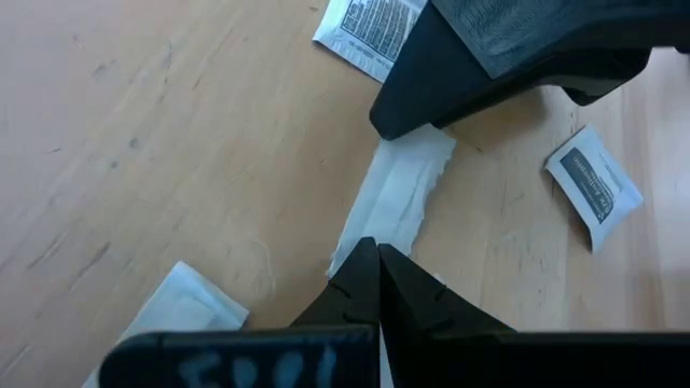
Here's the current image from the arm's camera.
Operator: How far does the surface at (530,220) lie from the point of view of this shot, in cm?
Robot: about 15.0cm
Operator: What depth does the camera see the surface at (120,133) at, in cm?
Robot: about 9.0cm
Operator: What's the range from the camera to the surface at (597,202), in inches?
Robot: about 6.7in
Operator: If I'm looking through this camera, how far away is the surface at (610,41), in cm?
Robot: about 7.4cm
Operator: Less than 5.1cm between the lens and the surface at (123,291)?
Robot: no
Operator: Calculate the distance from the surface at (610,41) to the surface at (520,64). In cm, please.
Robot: about 1.8cm
